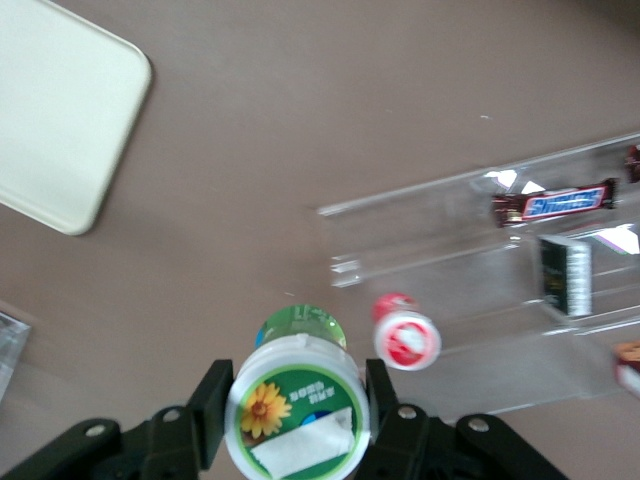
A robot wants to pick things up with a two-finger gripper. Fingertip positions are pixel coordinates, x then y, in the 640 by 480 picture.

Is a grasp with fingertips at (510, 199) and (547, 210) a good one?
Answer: No

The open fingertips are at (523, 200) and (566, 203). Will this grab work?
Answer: No

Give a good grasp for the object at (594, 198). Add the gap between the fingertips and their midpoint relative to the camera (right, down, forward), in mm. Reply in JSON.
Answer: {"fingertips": [[544, 180], [547, 222]], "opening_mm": 54, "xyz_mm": [282, -50, 489]}

